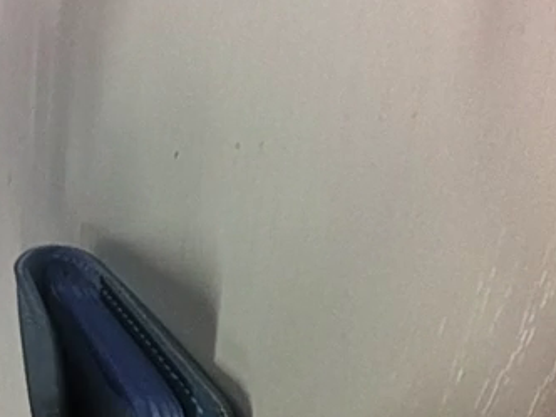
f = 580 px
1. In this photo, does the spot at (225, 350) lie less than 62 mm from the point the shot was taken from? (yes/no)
no
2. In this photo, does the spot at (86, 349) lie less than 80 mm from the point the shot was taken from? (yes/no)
no
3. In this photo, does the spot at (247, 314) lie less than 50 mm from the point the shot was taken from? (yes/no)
no
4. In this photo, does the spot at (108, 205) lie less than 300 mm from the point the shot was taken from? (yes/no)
yes
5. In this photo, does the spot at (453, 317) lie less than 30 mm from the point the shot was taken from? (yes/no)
no
